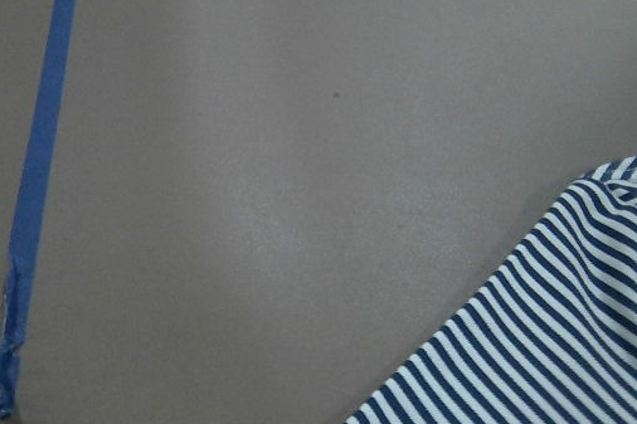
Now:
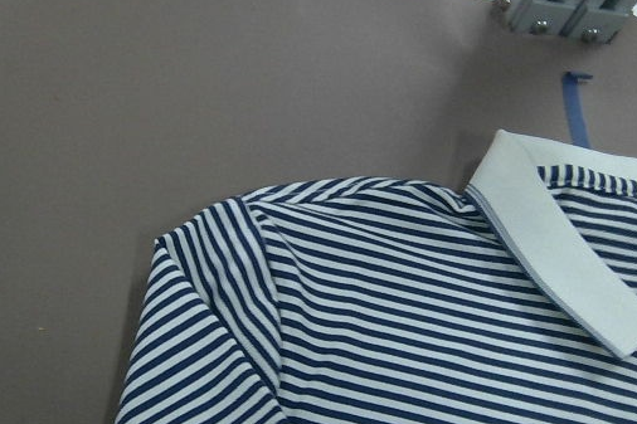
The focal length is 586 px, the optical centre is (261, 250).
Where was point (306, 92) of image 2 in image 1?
out of view
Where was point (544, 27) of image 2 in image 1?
out of view
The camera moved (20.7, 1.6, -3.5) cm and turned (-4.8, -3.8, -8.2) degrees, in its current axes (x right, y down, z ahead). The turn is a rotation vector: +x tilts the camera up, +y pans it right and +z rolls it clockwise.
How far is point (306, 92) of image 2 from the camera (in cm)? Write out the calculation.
Match in image 1: out of view, so can't triangulate
Depth by eye ≈ 29.7 cm
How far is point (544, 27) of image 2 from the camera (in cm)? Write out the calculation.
Match in image 1: out of view, so can't triangulate
Depth by eye ≈ 33.5 cm
